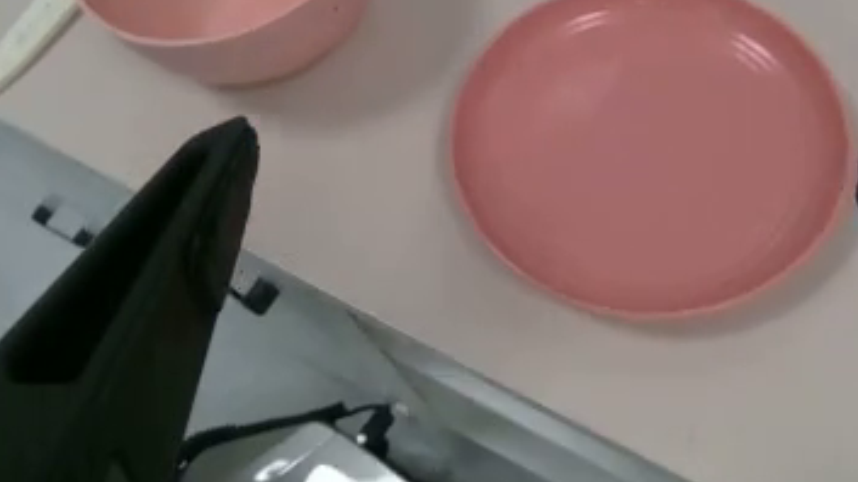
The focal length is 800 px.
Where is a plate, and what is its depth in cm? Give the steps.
Position in the image: (650, 149)
Edges: (457, 187), (841, 110)
Size in pixels = √((841 - 457)² + (187 - 110)²) = 392 px
Actual size ≈ 16.6 cm
Distance = focal length × actual size / size in pixels = 800 × 16.6 / 392 = 33.9 cm
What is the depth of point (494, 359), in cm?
31.9
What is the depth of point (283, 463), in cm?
102.9
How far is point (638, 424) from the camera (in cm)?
29.9
